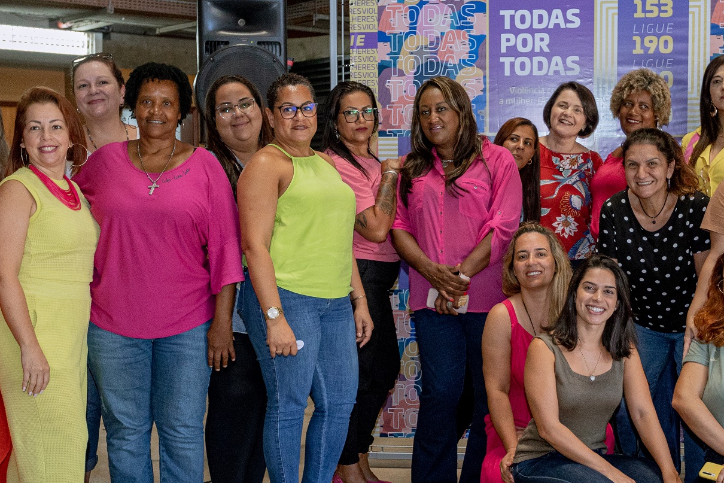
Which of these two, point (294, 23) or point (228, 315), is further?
point (294, 23)

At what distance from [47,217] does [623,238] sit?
1.78m

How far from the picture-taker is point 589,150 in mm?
3889

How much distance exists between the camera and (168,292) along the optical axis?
9.56ft

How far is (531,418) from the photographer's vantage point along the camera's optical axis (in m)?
3.18

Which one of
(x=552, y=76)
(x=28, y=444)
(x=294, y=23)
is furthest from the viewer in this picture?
(x=294, y=23)

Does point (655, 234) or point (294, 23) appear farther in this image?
point (294, 23)

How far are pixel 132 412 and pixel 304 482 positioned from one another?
59cm

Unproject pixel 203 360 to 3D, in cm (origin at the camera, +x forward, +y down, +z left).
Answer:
(301, 36, 47)

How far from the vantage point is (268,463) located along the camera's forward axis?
10.1 feet

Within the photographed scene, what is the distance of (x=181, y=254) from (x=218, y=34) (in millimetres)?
2073

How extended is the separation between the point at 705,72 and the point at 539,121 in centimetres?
80

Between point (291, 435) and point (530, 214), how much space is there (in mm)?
1315

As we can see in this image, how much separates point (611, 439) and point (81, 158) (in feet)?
6.22

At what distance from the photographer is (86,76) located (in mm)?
3349

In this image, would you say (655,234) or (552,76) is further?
(552,76)

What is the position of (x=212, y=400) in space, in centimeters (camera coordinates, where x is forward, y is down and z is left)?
(331, 53, 49)

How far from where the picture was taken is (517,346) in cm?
315

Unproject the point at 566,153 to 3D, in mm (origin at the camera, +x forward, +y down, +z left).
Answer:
(3812, -340, -790)

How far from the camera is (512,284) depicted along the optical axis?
10.6ft

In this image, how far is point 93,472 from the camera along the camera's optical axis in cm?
435

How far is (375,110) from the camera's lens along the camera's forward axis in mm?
3574

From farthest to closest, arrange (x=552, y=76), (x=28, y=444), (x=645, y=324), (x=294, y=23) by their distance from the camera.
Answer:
(x=294, y=23) > (x=552, y=76) > (x=645, y=324) > (x=28, y=444)
